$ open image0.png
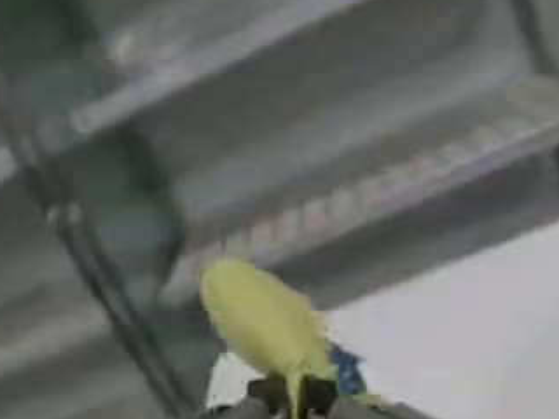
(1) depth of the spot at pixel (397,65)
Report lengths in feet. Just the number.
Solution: 4.4
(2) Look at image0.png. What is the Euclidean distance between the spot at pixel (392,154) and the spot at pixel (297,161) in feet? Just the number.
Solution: 0.8
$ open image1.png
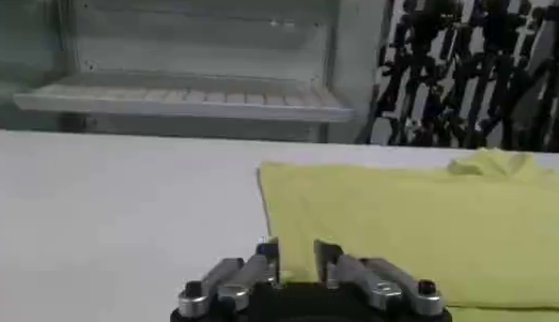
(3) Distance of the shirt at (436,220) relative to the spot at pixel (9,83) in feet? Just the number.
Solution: 3.5
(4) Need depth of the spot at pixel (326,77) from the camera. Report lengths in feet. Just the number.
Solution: 4.3
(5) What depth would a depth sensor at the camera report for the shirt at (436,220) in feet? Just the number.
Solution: 1.2
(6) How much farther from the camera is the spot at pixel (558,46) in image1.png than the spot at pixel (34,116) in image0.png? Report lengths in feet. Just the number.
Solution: 0.6
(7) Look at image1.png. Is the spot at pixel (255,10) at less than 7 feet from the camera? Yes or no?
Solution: yes
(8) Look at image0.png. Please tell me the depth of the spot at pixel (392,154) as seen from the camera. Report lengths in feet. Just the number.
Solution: 4.1
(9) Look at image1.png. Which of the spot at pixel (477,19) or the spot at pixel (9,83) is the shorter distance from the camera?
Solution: spot at pixel (9,83)
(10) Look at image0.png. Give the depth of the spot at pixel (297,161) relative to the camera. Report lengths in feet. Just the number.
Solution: 4.6
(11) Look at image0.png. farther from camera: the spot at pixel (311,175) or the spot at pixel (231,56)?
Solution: spot at pixel (311,175)
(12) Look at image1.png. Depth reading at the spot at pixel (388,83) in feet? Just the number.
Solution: 4.1
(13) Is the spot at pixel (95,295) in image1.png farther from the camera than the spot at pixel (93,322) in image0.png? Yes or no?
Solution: no
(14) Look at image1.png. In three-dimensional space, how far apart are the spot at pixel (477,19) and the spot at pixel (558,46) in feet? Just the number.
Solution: 1.2
